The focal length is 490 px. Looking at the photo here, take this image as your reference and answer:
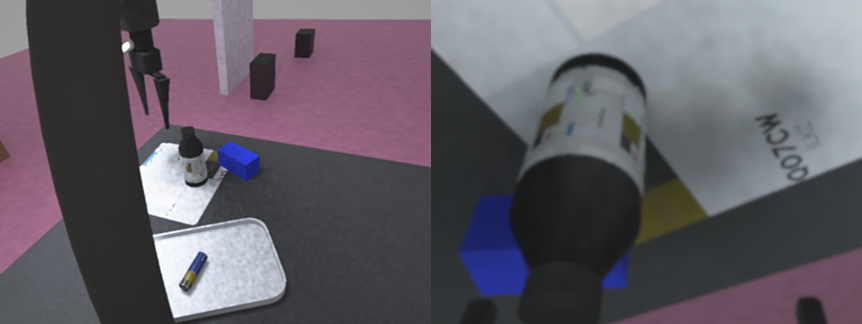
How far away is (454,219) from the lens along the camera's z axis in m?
0.373

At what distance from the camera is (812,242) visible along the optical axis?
1.258 feet

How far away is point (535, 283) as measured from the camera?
0.182 meters

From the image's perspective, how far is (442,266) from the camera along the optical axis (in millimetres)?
411

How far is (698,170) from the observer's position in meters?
0.333

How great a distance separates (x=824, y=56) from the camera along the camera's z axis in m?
0.272

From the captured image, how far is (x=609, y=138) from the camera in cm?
22.4
